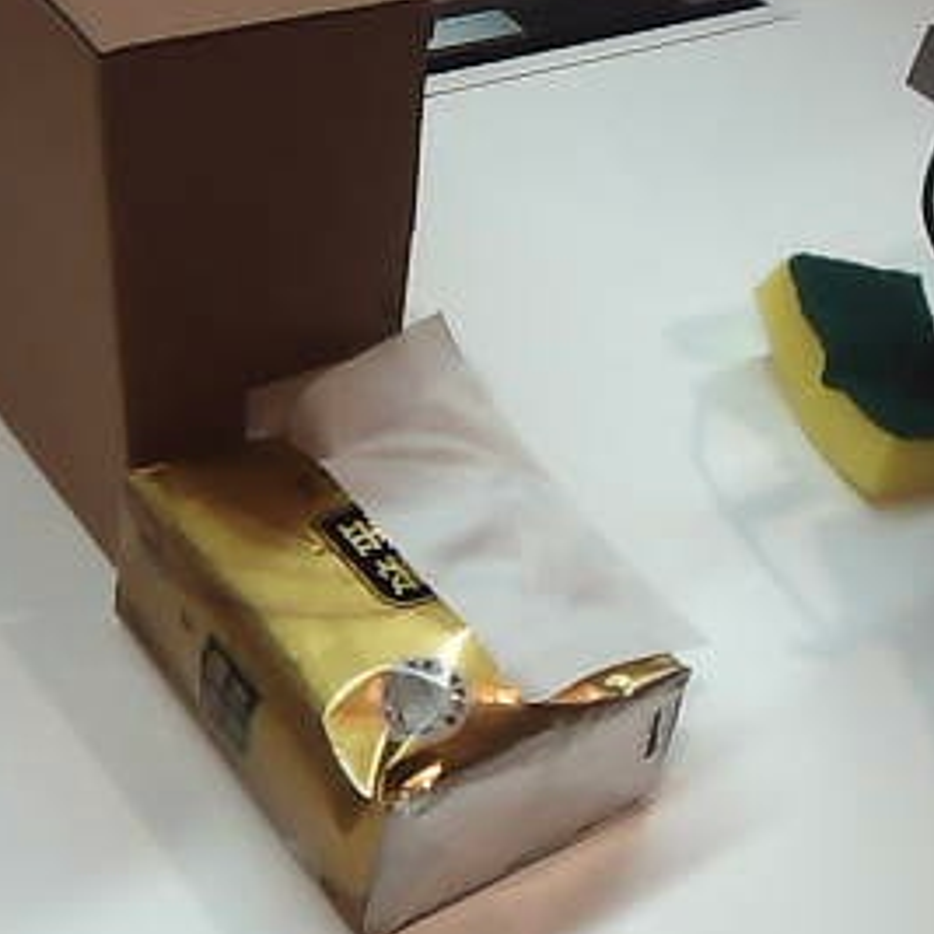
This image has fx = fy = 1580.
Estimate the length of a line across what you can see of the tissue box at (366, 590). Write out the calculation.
Real span ≈ 13.9 cm
Opposite edges: (256, 440), (554, 847)
Span in the image = √((554 - 256)² + (847 - 440)²) = 504 px
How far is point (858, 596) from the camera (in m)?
0.54
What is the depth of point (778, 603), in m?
0.53
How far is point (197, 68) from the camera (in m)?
0.37
